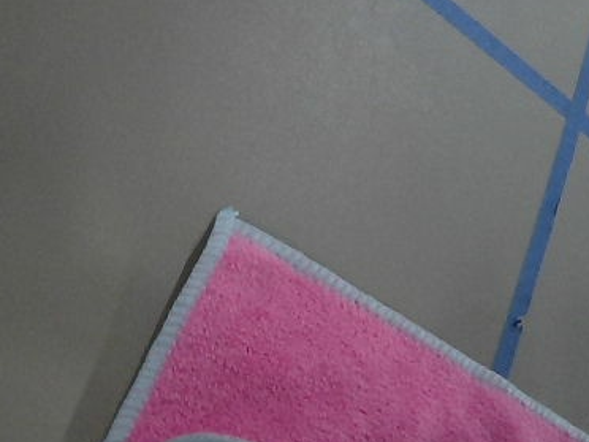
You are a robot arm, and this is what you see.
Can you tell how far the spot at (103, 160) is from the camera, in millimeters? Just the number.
240
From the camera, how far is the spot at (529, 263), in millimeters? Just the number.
327
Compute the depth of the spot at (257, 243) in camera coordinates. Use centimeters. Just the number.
25.9
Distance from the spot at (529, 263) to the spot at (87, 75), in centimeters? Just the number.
20.4
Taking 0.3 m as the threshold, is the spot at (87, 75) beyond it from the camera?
no
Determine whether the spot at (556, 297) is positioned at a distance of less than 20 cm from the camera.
no
